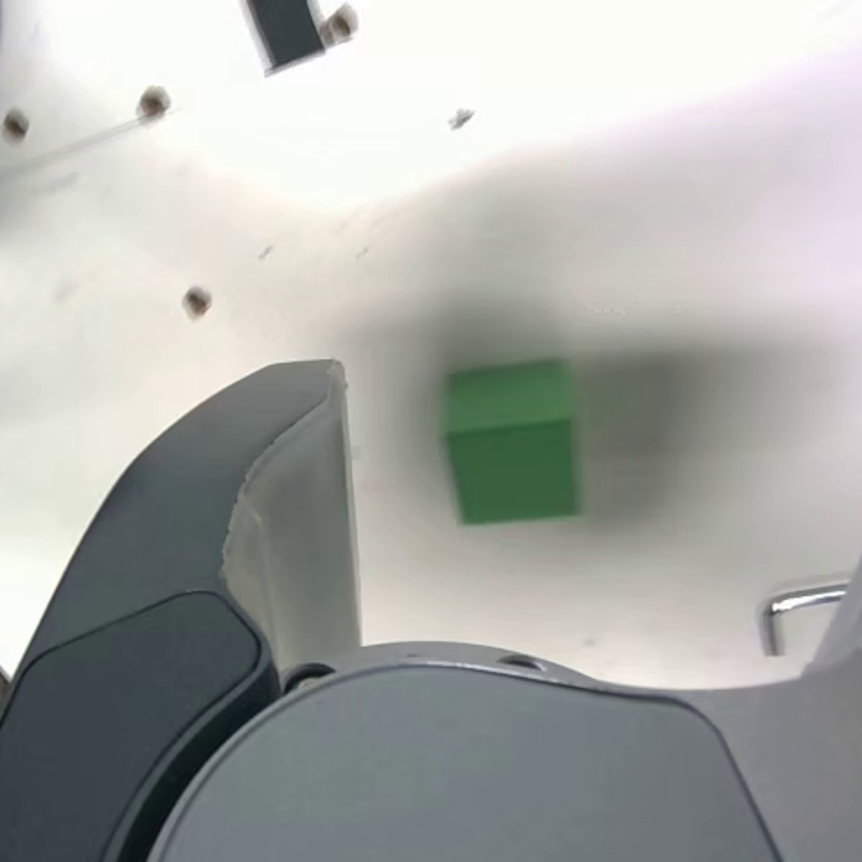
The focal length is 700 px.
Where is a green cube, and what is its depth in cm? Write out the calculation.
Location: (507, 413)
Edge pixels: (504, 368), (518, 519)
Size in pixels = sqrt((518 - 504)^2 + (519 - 368)^2) = 152 px
Actual size: about 5.2 cm
Depth = focal length * actual size / size in pixels = 700 * 5.2 / 152 = 23.9 cm
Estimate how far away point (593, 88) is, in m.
0.195
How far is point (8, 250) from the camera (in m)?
0.259
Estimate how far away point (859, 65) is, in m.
0.181
